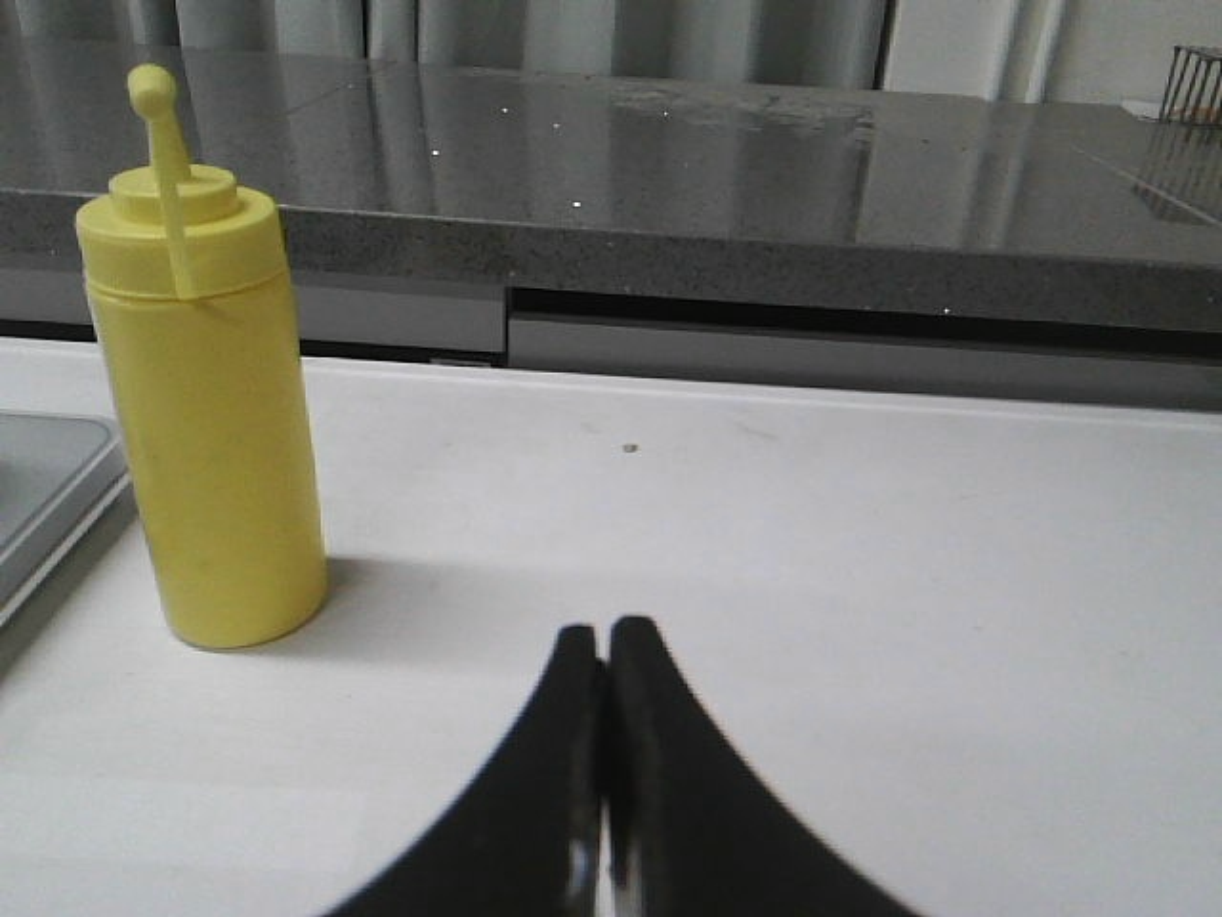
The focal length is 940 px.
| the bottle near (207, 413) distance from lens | 30.9 cm. |
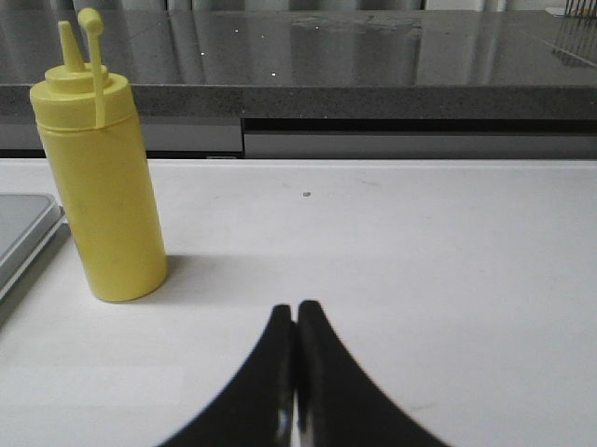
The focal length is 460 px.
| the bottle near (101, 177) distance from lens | 30.4 cm. |
